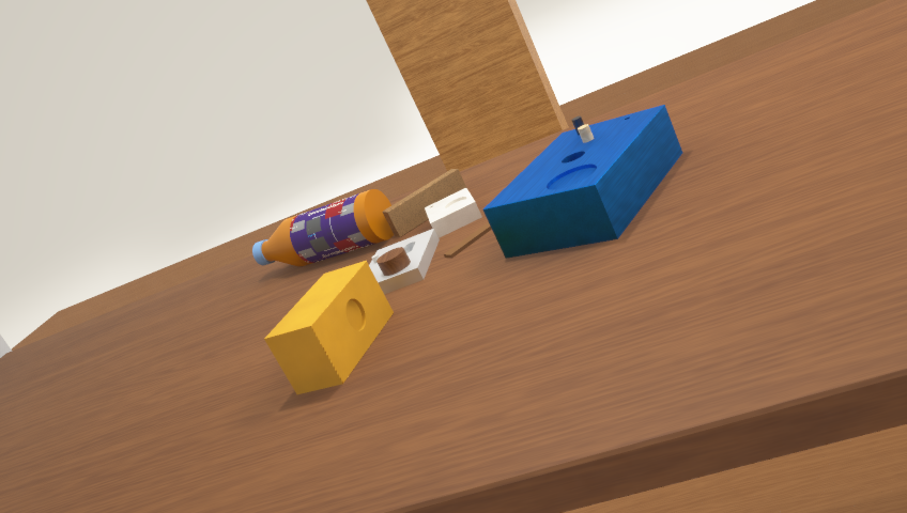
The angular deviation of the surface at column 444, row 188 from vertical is 0 degrees.
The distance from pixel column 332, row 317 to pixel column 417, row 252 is 18.0 cm.
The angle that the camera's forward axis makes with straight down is 72 degrees.
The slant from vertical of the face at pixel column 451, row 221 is 0 degrees.
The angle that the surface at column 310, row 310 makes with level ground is 0 degrees.
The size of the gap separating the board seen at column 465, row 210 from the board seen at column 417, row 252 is 0.6 cm.
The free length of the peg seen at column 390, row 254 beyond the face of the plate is 1.5 cm.
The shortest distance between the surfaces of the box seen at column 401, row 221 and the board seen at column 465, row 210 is 1.5 cm.
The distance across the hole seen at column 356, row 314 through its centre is 2.7 cm.
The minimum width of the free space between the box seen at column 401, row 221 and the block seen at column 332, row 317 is 20.5 cm.
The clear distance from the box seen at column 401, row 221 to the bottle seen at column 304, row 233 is 0.5 cm.
